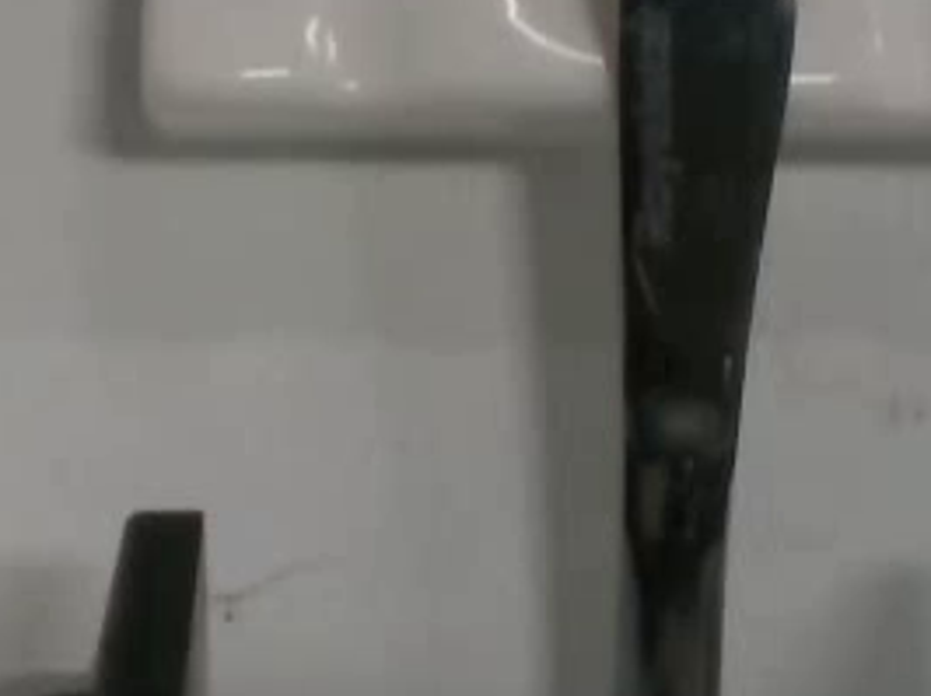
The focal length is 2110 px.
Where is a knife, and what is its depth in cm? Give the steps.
Location: (694, 197)
Edge pixels: (621, 145), (779, 152)
Size in pixels = sqrt((779 - 621)**2 + (152 - 145)**2) = 158 px
Actual size ~ 1.7 cm
Depth = focal length * actual size / size in pixels = 2110 * 1.7 / 158 = 22.7 cm
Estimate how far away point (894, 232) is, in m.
0.236
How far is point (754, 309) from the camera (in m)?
0.234
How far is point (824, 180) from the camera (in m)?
0.236
